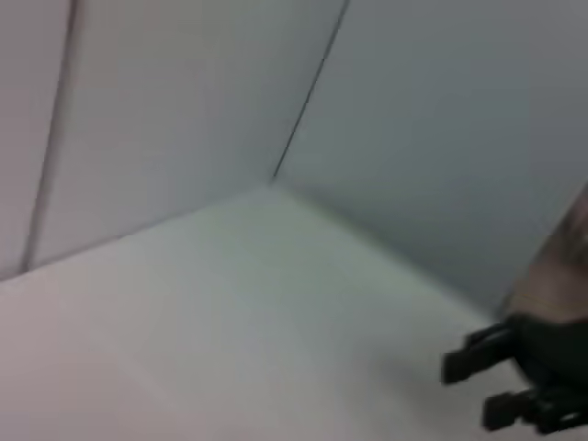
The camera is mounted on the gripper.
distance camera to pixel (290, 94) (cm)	67
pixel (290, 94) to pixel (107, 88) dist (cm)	31
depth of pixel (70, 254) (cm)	44
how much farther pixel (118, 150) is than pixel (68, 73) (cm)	8
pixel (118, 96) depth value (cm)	41
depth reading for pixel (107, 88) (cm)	40
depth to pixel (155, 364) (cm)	38
